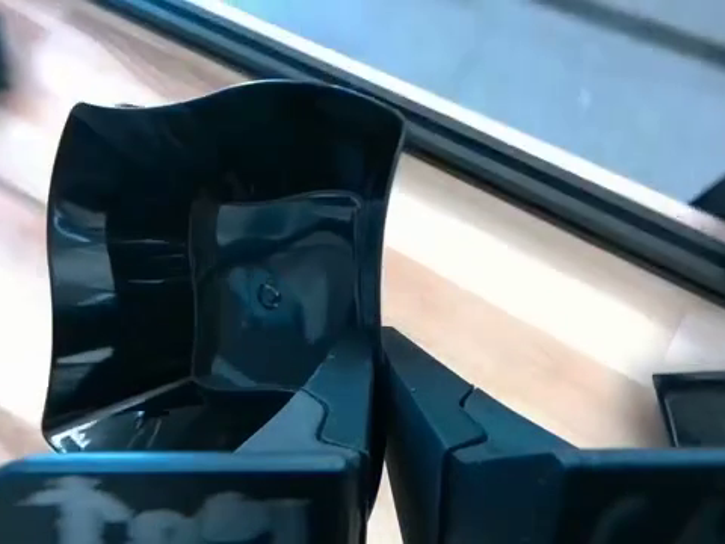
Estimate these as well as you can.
please estimate depth for the spot at pixel (576,53)
[inches] Just the number.

54

need distance the spot at pixel (280,271) to the spot at pixel (576,53)
[inches] Just the number.

59

Which has more distance from the camera: the spot at pixel (681,464) or the spot at pixel (280,271)?

spot at pixel (280,271)

How far into the scene is the spot at pixel (233,62), counting from the camera (inches)? Just the number.

12

